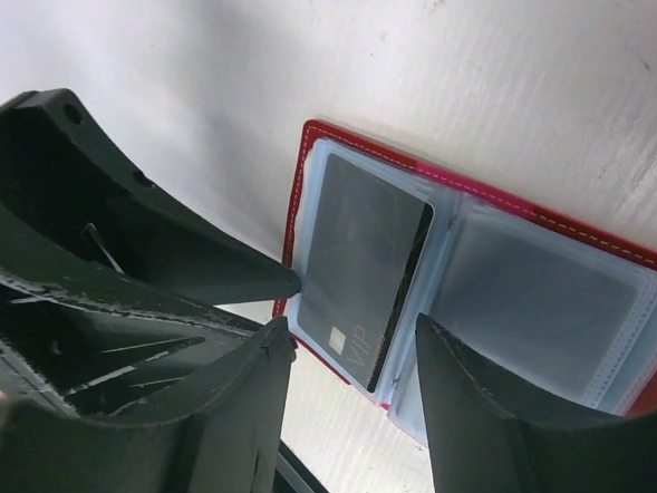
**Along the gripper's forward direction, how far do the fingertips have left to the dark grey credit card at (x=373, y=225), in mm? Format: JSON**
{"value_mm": 38}

